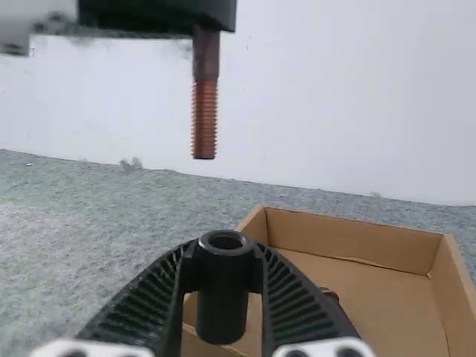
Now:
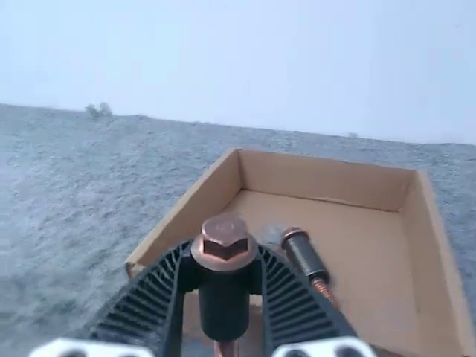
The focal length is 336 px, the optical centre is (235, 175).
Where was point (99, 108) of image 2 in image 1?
[131, 162]
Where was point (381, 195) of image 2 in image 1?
[408, 257]
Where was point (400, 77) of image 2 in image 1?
[420, 142]
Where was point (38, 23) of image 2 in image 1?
[85, 86]
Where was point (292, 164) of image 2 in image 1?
[319, 223]
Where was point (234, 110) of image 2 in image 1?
[259, 168]
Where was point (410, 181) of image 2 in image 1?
[437, 245]
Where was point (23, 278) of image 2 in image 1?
[62, 326]
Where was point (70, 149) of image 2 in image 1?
[104, 201]
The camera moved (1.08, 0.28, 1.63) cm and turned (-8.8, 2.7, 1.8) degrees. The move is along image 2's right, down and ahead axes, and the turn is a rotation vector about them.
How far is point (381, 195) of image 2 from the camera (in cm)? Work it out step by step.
In image 1: (408, 257)
Lens distortion: small
With the camera's turn undone = (408, 257) rotated by (8.8, -2.7, -1.8) degrees = (386, 198)
Disparity in x = 386 - 381 = 5 px, too small to triangulate
Depth by eye ≈ 25.2 cm
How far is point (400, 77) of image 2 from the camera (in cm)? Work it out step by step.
In image 1: (420, 142)
Lens distortion: small
With the camera's turn undone = (420, 142) rotated by (8.8, -2.7, -1.8) degrees = (403, 85)
Disparity in y = 85 - 77 = 8 px, too small to triangulate
Depth by eye ≈ 35.1 cm
